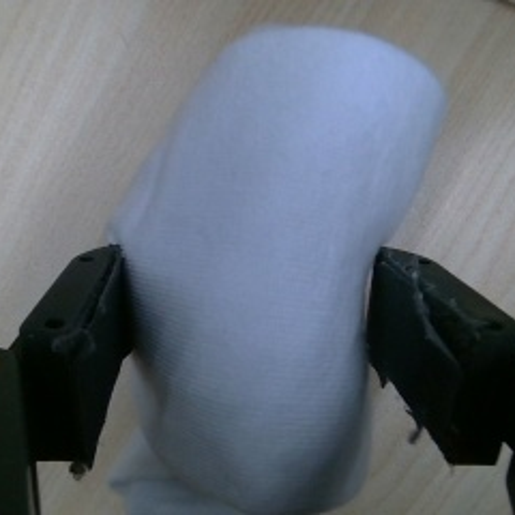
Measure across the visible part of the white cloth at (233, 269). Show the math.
Actual size: about 5.1 cm
Opposite edges: (124, 246), (363, 298)
Size in pixels = sqrt((363 - 124)^2 + (298 - 246)^2) = 245 px
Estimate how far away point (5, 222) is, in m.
0.14
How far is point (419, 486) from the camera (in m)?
0.13
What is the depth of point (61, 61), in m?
0.13
